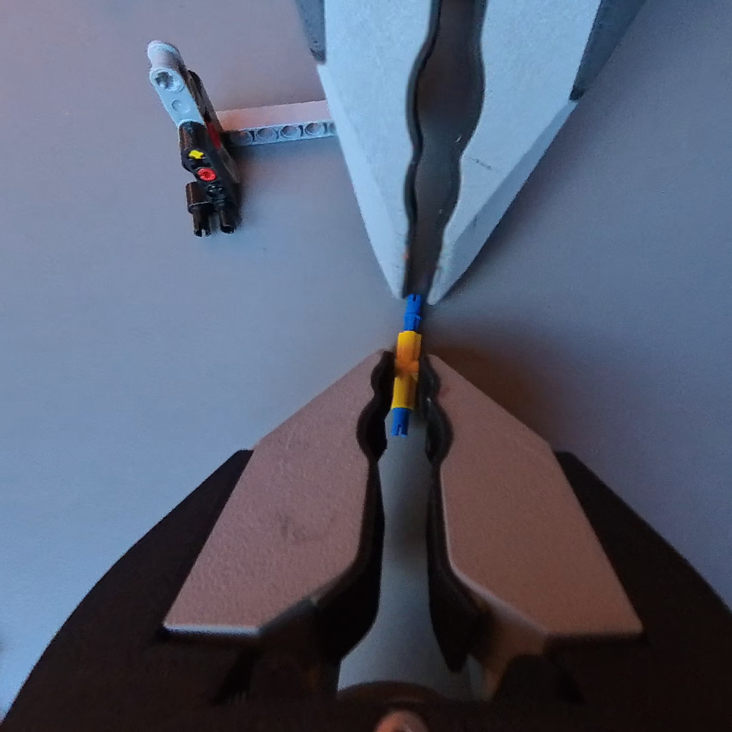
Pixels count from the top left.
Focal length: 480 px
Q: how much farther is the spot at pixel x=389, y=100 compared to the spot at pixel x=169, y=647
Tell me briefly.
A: 6.1 cm behind.
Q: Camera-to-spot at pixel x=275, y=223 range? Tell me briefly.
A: Looks like 16.9 cm.
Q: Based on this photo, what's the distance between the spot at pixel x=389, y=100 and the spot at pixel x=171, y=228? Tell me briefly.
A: About 8.5 cm apart.
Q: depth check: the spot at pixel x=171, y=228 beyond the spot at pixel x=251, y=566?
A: Yep.
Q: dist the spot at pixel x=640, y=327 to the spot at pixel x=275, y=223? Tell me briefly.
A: Roughly 12.6 cm in a straight line.
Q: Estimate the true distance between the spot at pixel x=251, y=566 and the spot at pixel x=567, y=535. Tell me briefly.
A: Estimated: 4.9 cm.
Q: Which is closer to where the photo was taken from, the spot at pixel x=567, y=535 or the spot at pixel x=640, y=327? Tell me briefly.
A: The spot at pixel x=567, y=535 is nearer the lens.
